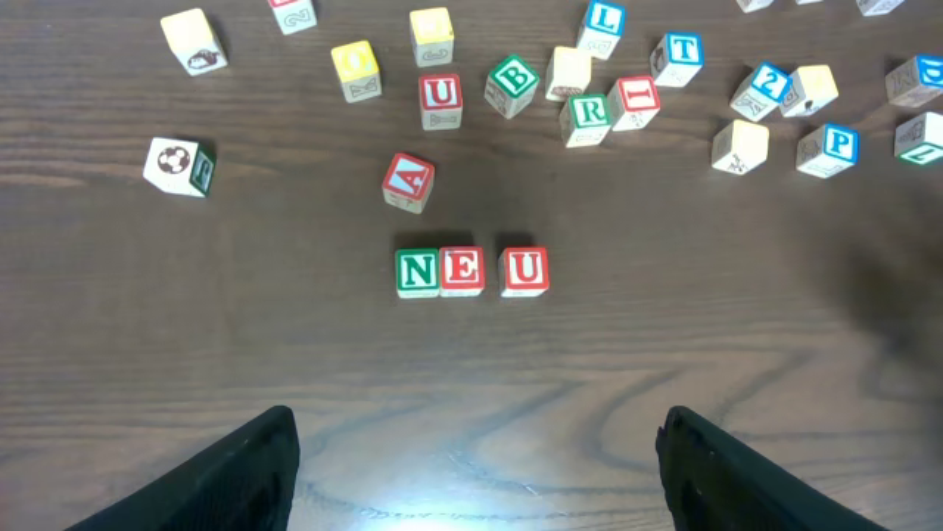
1. In a copy of this image mirrored top-to-bottom, is the patterned cube @ column 827, row 154 to the left or right of the green-lettered cube @ column 417, row 260?
a. right
b. left
a. right
2. Cropping in from just one edge, from which edge, bottom or top, would the patterned cube @ column 827, row 154 survive longer than the yellow-faced cube @ column 355, row 61?
a. bottom
b. top
b. top
3. If a waterline drawn on the image rose steadily from its bottom edge, which of the patterned cube @ column 827, row 154 or the green-lettered cube @ column 417, row 260 would it reach first?
a. the patterned cube
b. the green-lettered cube
b. the green-lettered cube
